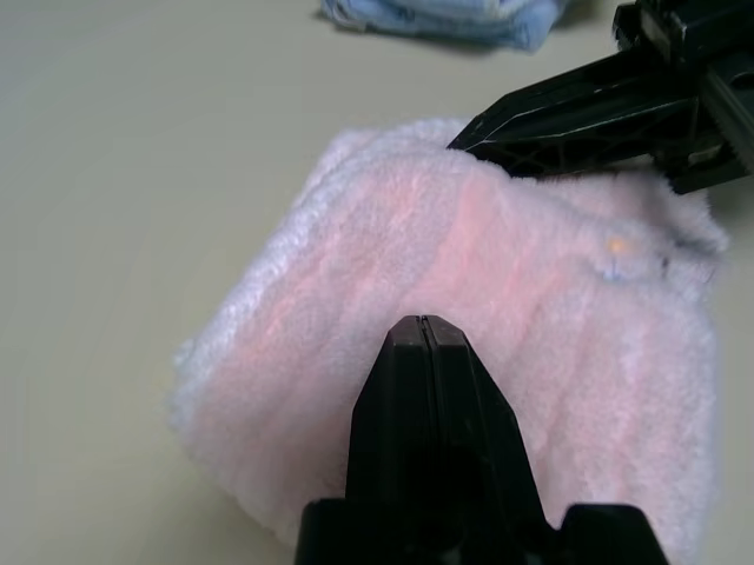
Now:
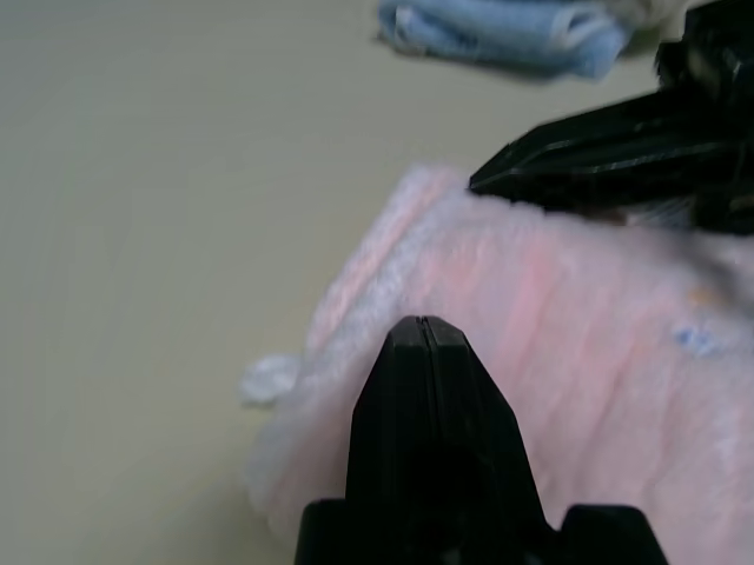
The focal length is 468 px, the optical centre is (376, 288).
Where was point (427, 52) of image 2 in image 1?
[367, 27]
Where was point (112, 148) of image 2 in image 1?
[40, 132]
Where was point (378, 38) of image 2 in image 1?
[318, 15]
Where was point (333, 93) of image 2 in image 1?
[272, 70]
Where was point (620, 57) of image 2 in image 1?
[554, 27]
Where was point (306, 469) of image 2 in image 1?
[222, 432]
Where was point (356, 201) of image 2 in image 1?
[293, 176]
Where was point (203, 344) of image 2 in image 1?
[134, 324]
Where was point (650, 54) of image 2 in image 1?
[584, 25]
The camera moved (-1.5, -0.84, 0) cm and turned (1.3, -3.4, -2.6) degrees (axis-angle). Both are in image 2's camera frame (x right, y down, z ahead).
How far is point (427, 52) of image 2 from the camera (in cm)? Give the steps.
Same point in image 1: (367, 27)
Lens distortion: small
Corrected for the turn = (367, 27) rotated by (-1.3, 3.4, 2.6) degrees = (406, 41)
Disparity in x = 406 - 427 = -21 px
Pixels from centre = 406 - 376 = 30 px
Depth = (focal length * move right - pixels from centre * move ahead) / disparity = (468 * (-1.5) - 30 * 0) / (-21) = (-702 - 0) / (-21) = -702 / (-21) = 33.4 cm
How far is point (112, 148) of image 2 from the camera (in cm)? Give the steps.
Same point in image 1: (40, 132)
Lens distortion: small
Corrected for the turn = (40, 132) rotated by (-1.3, 3.4, 2.6) degrees = (89, 136)
Disparity in x = 89 - 112 = -23 px
Pixels from centre = 89 - 376 = -287 px
Depth = (focal length * move right - pixels from centre * move ahead) / disparity = (468 * (-1.5) - (-287) * 0) / (-23) = (-702 - 0) / (-23) = -702 / (-23) = 30.5 cm
